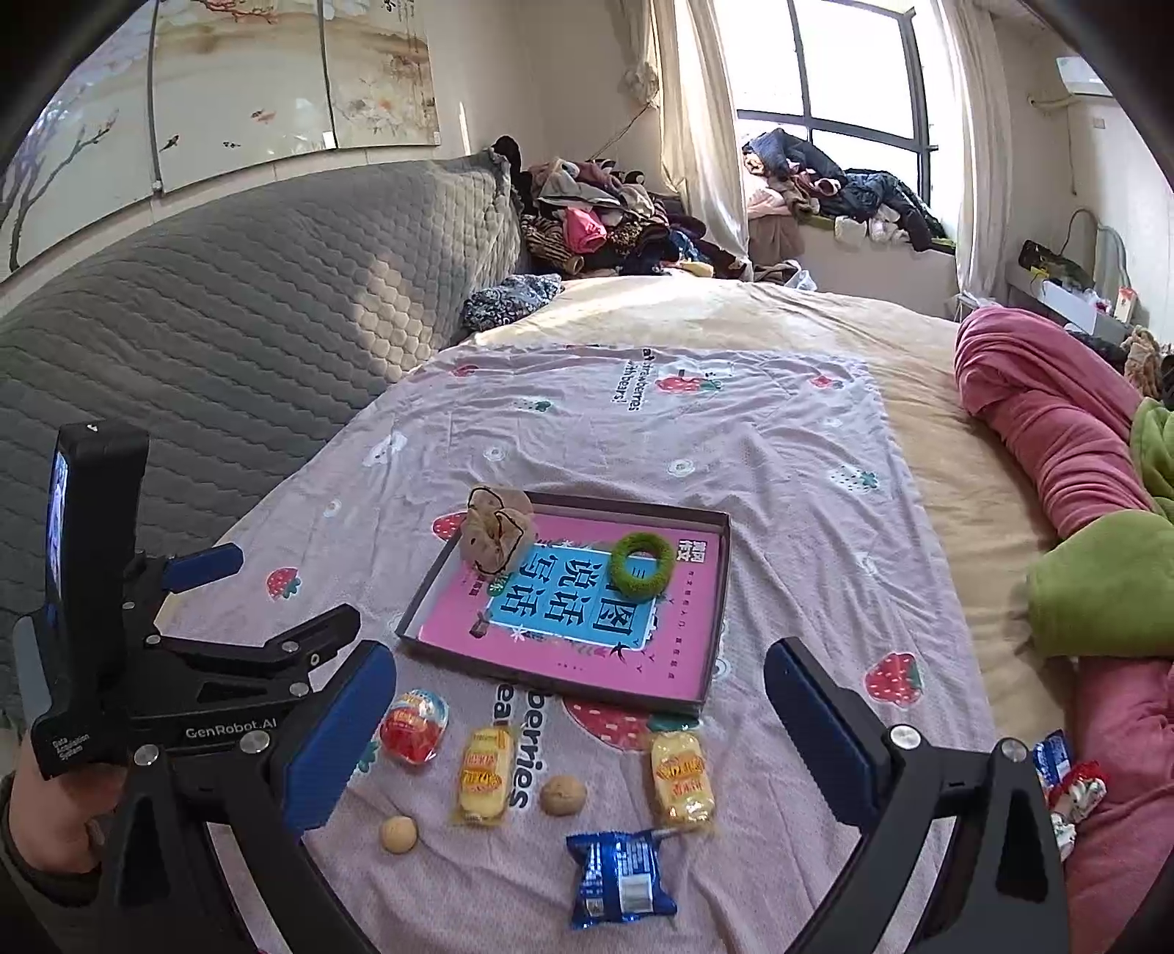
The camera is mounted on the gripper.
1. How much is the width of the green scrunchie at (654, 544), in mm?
roughly 65 mm
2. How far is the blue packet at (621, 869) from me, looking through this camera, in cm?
It's roughly 23.5 cm from the lens.
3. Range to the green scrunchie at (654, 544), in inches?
It's 18.9 in away.
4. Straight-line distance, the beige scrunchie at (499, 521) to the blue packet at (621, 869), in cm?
My estimate is 37.4 cm.
